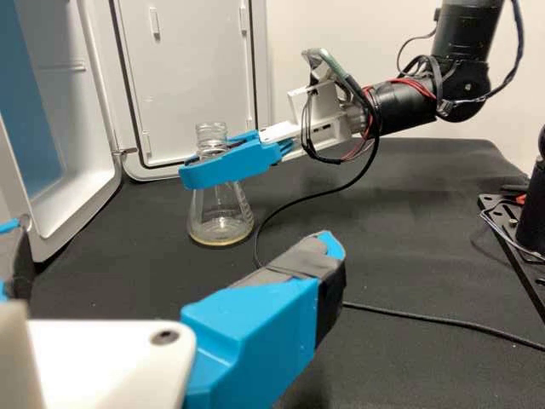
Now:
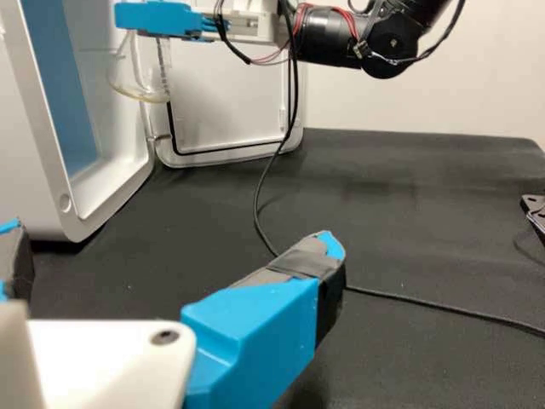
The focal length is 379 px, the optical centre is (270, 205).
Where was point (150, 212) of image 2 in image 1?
[117, 227]
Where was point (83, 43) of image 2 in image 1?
[42, 59]
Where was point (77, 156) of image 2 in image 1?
[38, 173]
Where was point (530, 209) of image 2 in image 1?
[486, 207]
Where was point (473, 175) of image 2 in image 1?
[435, 177]
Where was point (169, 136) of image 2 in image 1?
[136, 150]
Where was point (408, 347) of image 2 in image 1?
[371, 349]
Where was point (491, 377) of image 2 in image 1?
[449, 374]
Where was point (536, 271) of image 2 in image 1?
[492, 268]
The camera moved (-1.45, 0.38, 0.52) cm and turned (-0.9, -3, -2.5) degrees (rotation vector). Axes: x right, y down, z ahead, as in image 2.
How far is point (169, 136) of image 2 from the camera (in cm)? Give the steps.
Same point in image 1: (136, 150)
Lens distortion: small
Without the rotation = (136, 150) rotated by (0.9, 3, 2.5) degrees = (160, 140)
Parallax in x = 160 − 169 = -9 px, too small to triangulate
Estimated depth ≈ 60.1 cm
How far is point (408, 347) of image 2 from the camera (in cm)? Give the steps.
Same point in image 1: (371, 349)
Lens distortion: small
Without the rotation = (371, 349) rotated by (0.9, 3, 2.5) degrees = (386, 349)
Parallax in x = 386 − 408 = -22 px
Pixels from centre = 386 − 270 = 116 px
Depth = (focal length × move right − pixels from centre × move ahead) / parallax = (379 × (-1.45) − 116 × 0.52) / (-22) = (-549.55 − 60.32) / (-22) = -609.87 / (-22) = 27.7 cm
